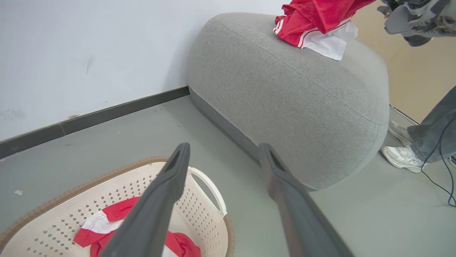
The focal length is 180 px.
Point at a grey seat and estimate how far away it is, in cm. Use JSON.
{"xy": [296, 100], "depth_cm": 39.1}
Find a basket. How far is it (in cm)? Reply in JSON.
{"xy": [38, 236], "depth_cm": 23.7}
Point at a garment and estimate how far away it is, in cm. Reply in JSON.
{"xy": [97, 230], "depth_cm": 31.8}
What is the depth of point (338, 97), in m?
0.359
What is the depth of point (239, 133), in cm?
55.1
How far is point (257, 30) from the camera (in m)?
0.442
